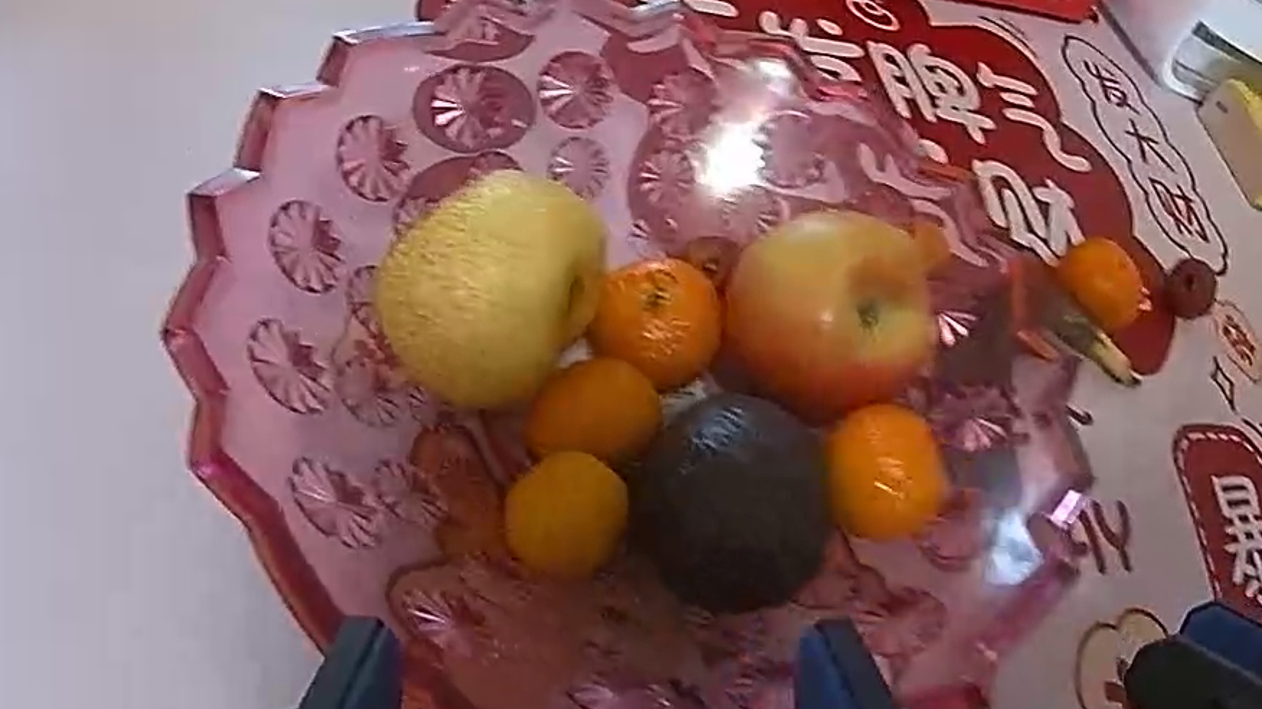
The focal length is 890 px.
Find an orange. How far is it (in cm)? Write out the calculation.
Position in the image: (883, 470)
Opposite edges: (881, 403), (893, 538)
Size in the image = √((893 - 881)² + (538 - 403)²) = 136 px
Physical size ≈ 3.9 cm
Depth = focal length · physical size / size in the image = 890 · 3.9 / 136 = 25.5 cm
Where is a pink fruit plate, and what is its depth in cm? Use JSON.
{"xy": [363, 489], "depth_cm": 23.2}
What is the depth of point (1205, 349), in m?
0.41
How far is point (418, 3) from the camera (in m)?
0.39
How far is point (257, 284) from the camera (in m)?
0.23
